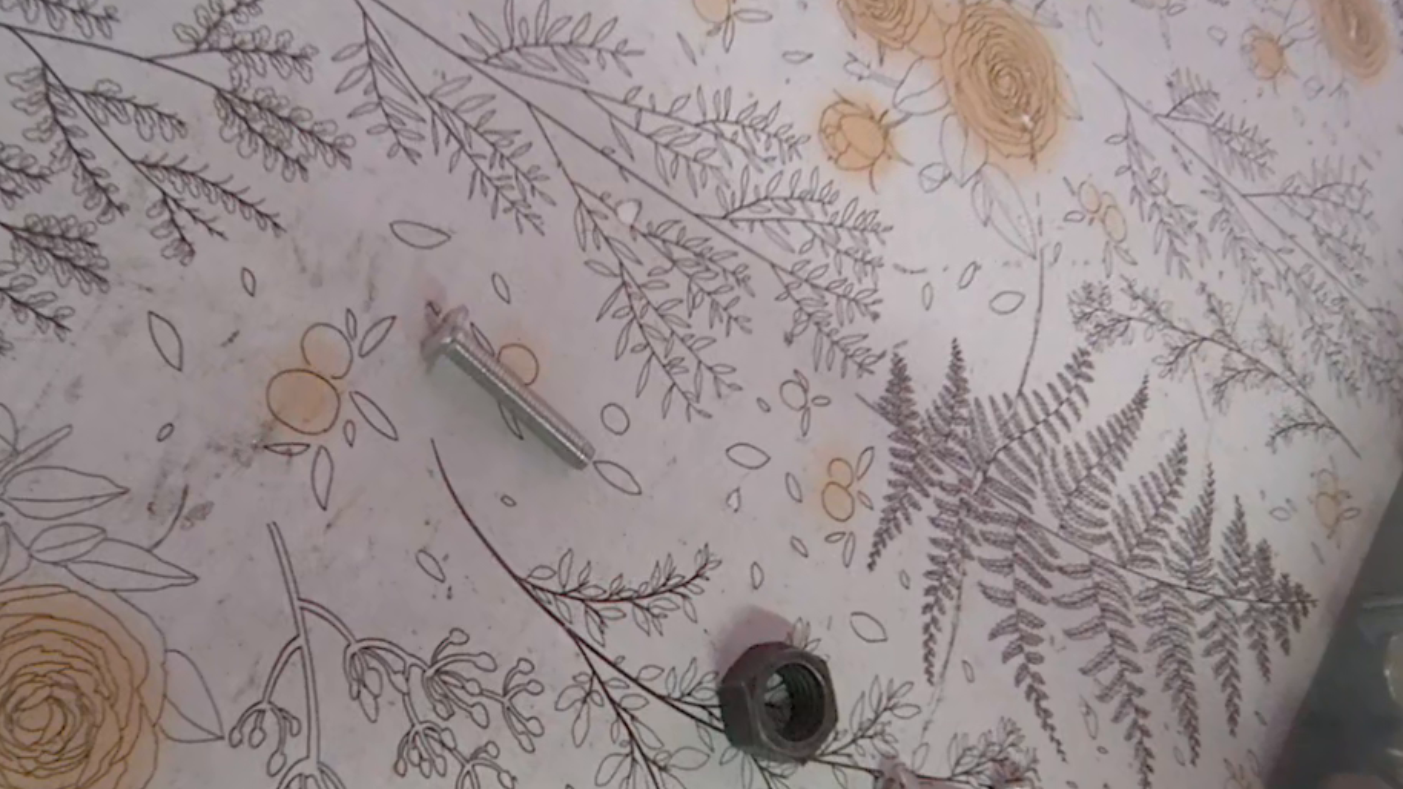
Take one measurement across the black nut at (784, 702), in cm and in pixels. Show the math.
True size ≈ 2.4 cm
Edge pixels: (719, 702), (835, 702)
Size in pixels = 835 - 719 = 116 px
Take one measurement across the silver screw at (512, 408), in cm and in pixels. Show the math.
True size ≈ 3.5 cm
Edge pixels: (431, 323), (561, 460)
Size in pixels = √((561 - 431)² + (460 - 323)²) = 189 px
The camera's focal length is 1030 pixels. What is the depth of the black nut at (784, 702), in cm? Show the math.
Depth = focal length × true size / size in pixels = 1030 × 2.4 / 116 = 21.3 cm
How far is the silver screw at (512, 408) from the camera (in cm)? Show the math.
Depth = focal length × true size / size in pixels = 1030 × 3.5 / 189 = 19.1 cm
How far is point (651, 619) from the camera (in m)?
0.206
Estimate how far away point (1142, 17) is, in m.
0.296
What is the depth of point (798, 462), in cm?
22.5
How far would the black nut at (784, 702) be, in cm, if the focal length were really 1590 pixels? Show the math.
Depth = focal length × true size / size in pixels = 1590 × 2.4 / 116 = 32.9 cm
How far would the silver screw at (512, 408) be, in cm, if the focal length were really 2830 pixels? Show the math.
Depth = focal length × true size / size in pixels = 2830 × 3.5 / 189 = 52.4 cm
